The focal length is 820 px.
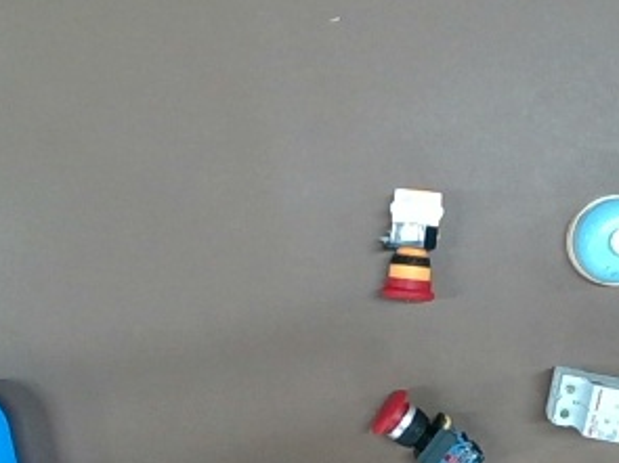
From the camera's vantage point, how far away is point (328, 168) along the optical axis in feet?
1.952

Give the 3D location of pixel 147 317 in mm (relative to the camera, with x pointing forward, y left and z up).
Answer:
(612, 118, -65)

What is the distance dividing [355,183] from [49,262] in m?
0.234

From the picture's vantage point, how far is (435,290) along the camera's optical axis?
1.922 feet

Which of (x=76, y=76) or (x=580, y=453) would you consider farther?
(x=76, y=76)

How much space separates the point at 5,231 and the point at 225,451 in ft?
0.753

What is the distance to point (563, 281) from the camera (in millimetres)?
574

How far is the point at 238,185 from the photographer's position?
23.73 inches

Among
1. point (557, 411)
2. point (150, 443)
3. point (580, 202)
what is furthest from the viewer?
point (150, 443)

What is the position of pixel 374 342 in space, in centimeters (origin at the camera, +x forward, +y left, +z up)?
(59.1, -4.8, -8.2)

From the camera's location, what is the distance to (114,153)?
614mm

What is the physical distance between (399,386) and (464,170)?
0.537 feet

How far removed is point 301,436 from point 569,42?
1.126 feet

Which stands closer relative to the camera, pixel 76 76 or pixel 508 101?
pixel 508 101

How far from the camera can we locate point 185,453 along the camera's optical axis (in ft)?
1.997

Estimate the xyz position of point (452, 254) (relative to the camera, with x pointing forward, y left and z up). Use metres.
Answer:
(0.584, -0.104, -0.017)

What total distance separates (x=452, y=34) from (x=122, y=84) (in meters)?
0.237

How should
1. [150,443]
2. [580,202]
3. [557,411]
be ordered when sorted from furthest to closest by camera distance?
[150,443] → [580,202] → [557,411]

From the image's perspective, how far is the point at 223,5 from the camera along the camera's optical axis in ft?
1.979

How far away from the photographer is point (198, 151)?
60.7 cm

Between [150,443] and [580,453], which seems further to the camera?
[150,443]

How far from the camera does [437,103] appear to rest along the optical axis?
585mm

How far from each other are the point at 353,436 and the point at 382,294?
0.358ft
